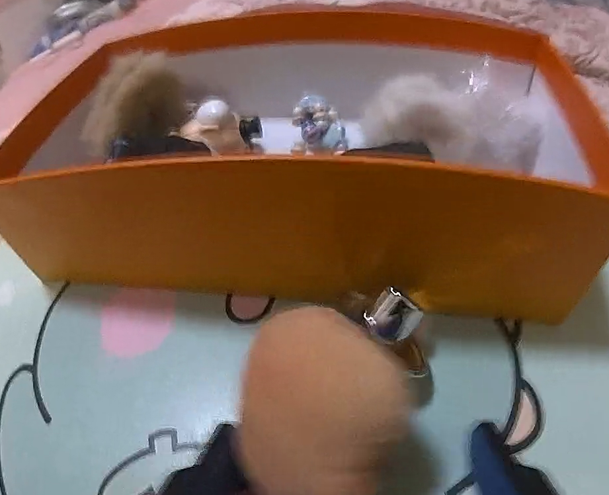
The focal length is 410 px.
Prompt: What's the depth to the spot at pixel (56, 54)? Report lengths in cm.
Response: 97.6

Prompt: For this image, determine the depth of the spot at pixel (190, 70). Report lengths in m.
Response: 0.210

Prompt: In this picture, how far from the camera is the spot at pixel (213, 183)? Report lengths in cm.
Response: 10.4

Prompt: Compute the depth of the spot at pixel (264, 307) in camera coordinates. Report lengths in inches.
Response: 5.8

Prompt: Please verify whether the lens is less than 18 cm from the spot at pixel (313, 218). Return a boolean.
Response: true

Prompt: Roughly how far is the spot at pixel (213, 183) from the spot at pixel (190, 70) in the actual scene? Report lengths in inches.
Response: 5.6

